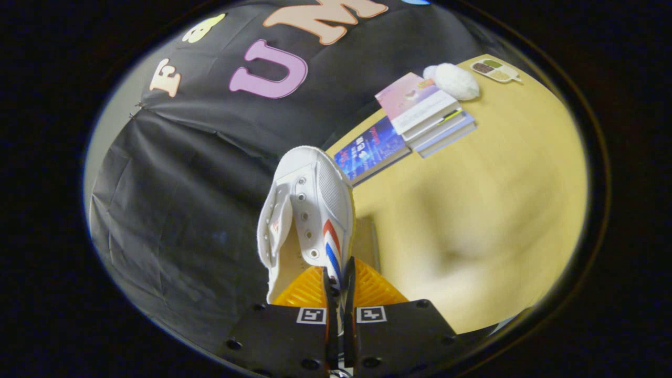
Prompt: What's farther from the viewpoint: pixel (x=381, y=222) or the blue book at (x=370, y=150)?
[A] pixel (x=381, y=222) [B] the blue book at (x=370, y=150)
Response: [B]

Prompt: Is it pixel (x=334, y=122) or pixel (x=451, y=268) that's closer to the camera?
[A] pixel (x=451, y=268) [B] pixel (x=334, y=122)
Response: [A]

Prompt: What's the front-to-back distance from pixel (x=399, y=215) to pixel (x=222, y=240), relative to the camera?
[A] 379mm [B] 223mm
Response: [B]

Prompt: I need to know: is pixel (x=393, y=139) nearer the camera than pixel (x=301, y=104) is?
[A] No [B] Yes
Response: [B]

